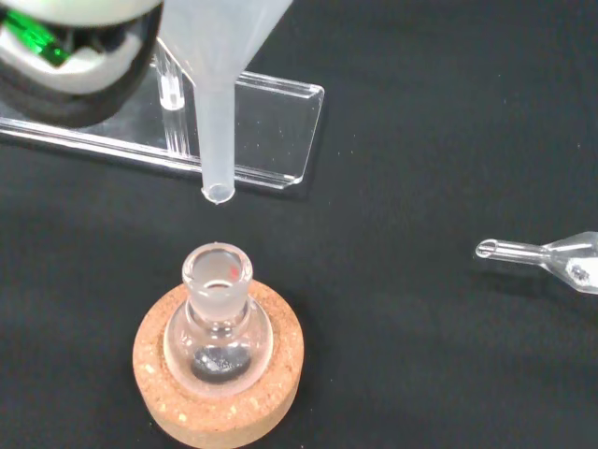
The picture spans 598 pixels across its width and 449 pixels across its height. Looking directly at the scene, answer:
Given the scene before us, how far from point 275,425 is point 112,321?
0.344 feet

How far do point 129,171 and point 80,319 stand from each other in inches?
4.25

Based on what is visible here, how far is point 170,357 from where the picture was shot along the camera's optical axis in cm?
26.4

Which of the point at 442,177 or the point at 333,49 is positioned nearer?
the point at 442,177

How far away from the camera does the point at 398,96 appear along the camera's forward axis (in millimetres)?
438

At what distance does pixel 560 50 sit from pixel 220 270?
0.40 m

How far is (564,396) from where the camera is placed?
30.3cm

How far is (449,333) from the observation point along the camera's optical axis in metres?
0.32

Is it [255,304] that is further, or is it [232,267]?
[255,304]

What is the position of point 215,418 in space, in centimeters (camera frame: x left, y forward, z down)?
(3.8, 25.2, 8.5)

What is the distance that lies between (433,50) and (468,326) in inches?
10.03

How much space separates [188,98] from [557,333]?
11.23 inches

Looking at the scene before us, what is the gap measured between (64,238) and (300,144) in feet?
0.54

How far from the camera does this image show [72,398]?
0.929ft

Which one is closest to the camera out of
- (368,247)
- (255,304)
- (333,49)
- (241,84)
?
(255,304)

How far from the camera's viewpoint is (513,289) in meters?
0.34

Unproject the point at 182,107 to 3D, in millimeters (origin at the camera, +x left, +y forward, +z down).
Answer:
(84, 404, -84)

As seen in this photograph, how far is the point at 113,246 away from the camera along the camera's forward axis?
0.34 metres

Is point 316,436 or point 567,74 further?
point 567,74

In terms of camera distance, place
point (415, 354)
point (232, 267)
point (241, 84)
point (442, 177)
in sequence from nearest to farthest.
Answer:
point (232, 267)
point (415, 354)
point (442, 177)
point (241, 84)

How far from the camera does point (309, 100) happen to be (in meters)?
0.42

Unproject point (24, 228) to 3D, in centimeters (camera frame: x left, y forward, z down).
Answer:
(16.4, 34.1, 0.2)

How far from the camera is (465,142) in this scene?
1.355 feet
